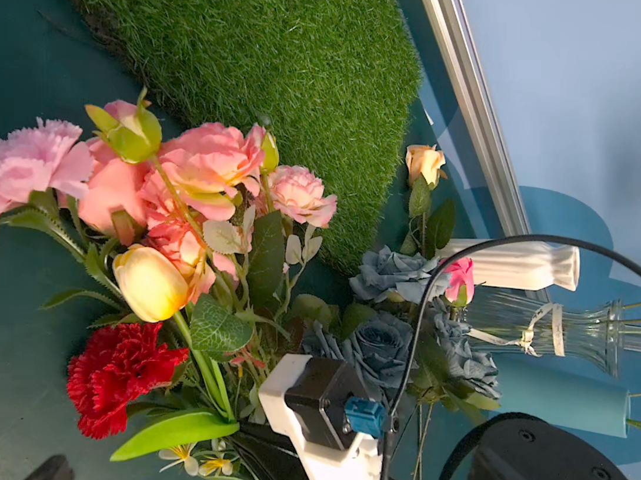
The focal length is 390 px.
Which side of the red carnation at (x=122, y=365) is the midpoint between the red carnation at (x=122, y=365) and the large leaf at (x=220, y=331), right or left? right
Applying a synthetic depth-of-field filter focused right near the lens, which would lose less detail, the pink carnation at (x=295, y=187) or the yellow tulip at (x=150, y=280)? the yellow tulip
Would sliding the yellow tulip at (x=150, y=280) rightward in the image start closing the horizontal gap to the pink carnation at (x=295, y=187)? yes
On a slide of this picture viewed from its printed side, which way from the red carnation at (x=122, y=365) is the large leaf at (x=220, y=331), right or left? right
